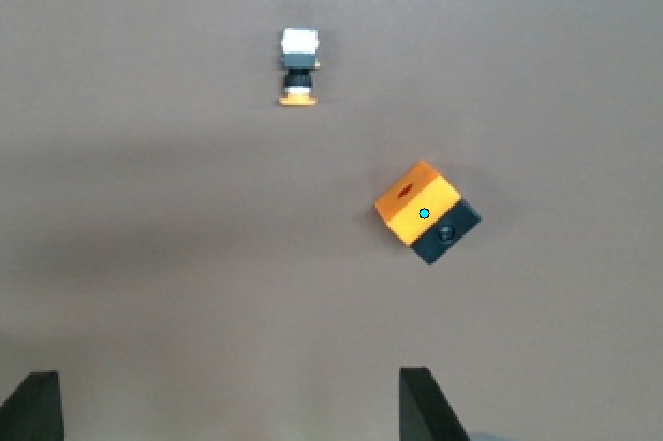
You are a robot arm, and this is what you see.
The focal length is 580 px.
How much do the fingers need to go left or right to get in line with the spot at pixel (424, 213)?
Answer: For the fingers to line up with the spot at pixel (424, 213), the hand should shift 166 millimeters to the right.
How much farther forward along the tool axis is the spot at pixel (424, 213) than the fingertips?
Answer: Projected onto the approach axis, the distance from the fingertips to the spot at pixel (424, 213) comes to 393 millimeters.
